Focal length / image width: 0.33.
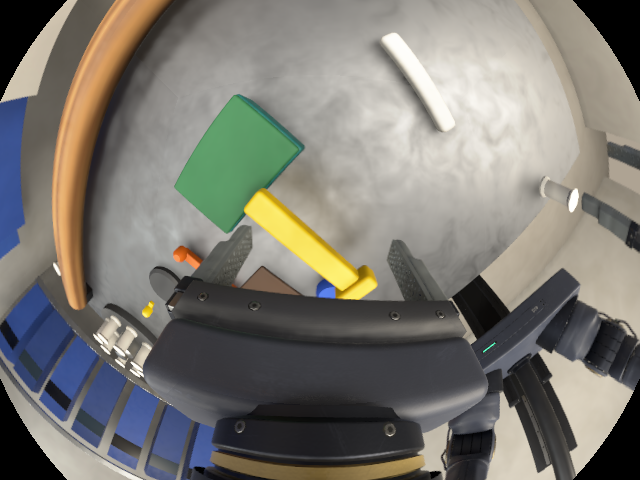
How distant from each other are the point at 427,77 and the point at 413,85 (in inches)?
0.89

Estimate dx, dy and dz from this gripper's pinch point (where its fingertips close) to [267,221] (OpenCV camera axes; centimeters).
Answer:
(-5.4, -2.1, 4.4)

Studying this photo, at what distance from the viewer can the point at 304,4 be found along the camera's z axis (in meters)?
0.148

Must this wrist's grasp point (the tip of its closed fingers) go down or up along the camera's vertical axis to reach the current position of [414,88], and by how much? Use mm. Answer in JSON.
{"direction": "up", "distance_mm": 193}

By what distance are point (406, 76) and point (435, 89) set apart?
40 mm

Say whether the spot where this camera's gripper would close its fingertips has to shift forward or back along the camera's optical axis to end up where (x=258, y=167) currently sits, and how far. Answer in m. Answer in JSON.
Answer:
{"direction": "forward", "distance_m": 0.042}

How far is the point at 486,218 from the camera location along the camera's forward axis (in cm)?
28.9

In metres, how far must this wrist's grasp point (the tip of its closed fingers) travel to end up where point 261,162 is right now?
0.111

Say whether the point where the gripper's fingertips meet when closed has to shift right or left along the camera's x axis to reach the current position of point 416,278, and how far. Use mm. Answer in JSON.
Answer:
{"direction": "right", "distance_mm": 56}

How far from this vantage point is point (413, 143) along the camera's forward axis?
0.794 feet

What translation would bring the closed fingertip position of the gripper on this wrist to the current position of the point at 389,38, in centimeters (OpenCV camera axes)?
(8.2, -24.4, -0.5)

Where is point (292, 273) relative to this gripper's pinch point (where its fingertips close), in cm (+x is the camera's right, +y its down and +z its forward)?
(-4.6, 5.2, 17.6)

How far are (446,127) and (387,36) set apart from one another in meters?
0.139

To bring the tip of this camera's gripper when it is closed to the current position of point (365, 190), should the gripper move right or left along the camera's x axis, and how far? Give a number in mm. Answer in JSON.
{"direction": "right", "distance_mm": 60}

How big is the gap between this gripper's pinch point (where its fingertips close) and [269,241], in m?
0.168

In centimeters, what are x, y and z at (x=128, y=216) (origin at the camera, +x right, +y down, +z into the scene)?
(-37.5, -4.6, 28.9)

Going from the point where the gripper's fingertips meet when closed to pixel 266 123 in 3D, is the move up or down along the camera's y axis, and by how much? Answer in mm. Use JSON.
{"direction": "up", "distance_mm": 120}

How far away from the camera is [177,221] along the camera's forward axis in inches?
11.65

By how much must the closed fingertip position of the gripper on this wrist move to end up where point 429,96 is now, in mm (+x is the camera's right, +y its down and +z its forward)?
(134, -180, 28)

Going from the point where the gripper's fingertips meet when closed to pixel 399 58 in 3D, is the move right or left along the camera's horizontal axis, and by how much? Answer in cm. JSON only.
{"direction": "right", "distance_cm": 9.4}
